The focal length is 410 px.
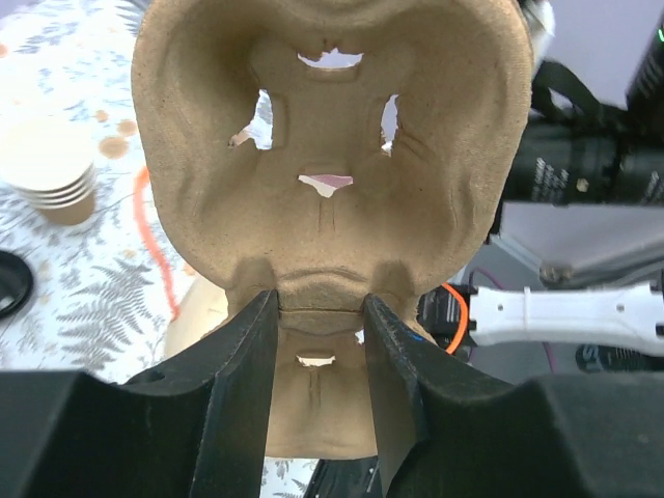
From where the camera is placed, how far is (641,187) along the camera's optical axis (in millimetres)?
221

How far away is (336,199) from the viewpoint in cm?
15.8

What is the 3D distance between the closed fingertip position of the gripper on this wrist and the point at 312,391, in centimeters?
7.2

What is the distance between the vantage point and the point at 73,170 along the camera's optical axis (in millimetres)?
426

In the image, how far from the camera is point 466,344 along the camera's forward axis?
52.6 centimetres

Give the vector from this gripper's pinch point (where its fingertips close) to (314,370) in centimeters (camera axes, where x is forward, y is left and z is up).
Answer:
(5.1, 0.3, -4.0)

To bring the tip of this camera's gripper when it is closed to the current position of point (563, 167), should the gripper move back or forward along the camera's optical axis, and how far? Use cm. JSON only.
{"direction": "forward", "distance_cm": 8.0}

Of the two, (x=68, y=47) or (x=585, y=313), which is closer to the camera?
(x=585, y=313)

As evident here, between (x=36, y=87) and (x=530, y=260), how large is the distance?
88.3 centimetres

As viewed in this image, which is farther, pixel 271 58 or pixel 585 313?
pixel 585 313

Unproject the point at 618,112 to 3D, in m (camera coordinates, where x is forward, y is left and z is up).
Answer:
(0.221, -0.162, 0.077)

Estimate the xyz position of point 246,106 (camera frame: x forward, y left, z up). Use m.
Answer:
(0.136, 0.026, 0.049)

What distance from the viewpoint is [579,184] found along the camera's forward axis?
23.1 centimetres

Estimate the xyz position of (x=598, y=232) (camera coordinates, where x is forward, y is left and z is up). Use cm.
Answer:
(70.7, -48.2, 3.5)

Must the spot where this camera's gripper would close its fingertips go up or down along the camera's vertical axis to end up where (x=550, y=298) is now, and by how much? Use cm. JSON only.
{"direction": "down", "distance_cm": 3.5}

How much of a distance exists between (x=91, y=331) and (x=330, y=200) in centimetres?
45.6

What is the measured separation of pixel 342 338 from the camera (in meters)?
0.169

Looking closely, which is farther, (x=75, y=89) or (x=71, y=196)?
(x=75, y=89)

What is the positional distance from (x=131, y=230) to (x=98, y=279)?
7.8 cm

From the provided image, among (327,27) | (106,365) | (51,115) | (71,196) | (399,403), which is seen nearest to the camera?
(399,403)

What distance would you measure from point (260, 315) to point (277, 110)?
0.245ft

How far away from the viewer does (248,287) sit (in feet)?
0.487

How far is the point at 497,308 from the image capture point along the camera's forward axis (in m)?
0.497

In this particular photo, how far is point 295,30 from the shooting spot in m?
0.107

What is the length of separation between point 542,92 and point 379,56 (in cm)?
14.2

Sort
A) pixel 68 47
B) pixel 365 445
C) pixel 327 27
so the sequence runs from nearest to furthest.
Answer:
pixel 327 27, pixel 365 445, pixel 68 47

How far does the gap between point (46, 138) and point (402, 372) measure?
1.612 feet
